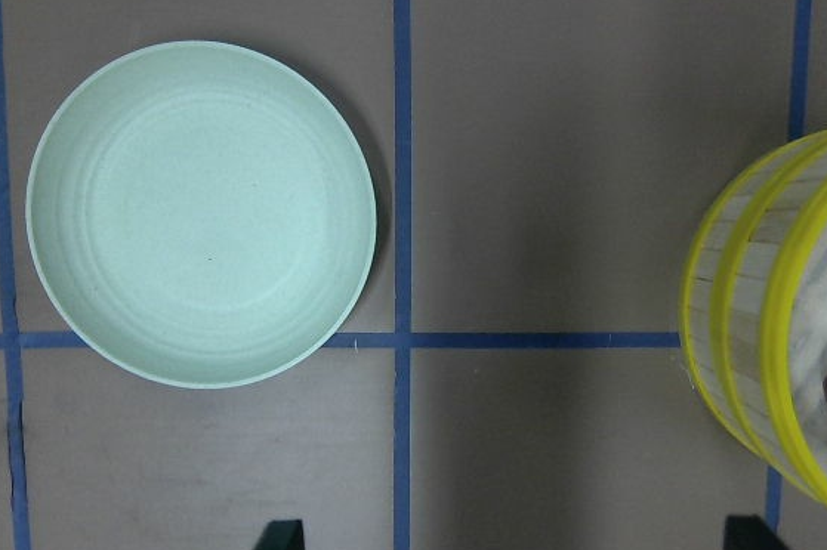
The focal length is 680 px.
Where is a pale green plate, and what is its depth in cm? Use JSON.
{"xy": [201, 197], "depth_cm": 41.7}
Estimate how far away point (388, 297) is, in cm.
42.9
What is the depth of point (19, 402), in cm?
43.0
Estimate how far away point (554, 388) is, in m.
0.437
